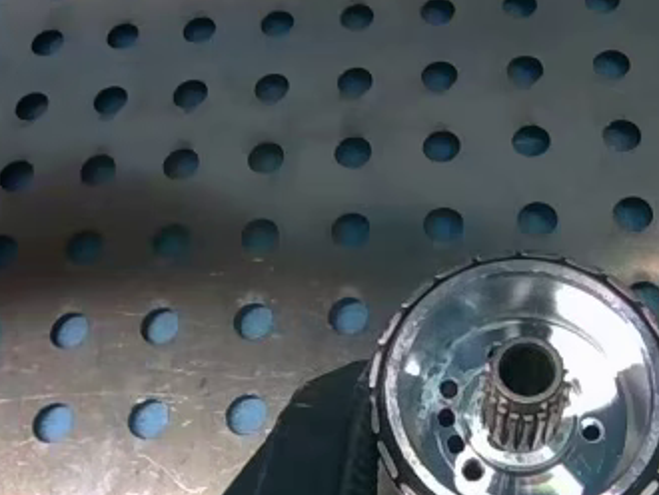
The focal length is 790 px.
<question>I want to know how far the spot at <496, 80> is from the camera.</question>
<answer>16.5 cm.</answer>
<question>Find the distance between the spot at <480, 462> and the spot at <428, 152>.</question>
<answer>8.4 cm.</answer>
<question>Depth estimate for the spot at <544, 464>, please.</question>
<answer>8.7 cm.</answer>
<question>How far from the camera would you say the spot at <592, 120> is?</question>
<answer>15.5 cm.</answer>
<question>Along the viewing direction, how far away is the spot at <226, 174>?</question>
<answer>16.5 cm.</answer>
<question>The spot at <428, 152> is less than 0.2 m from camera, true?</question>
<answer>Yes.</answer>
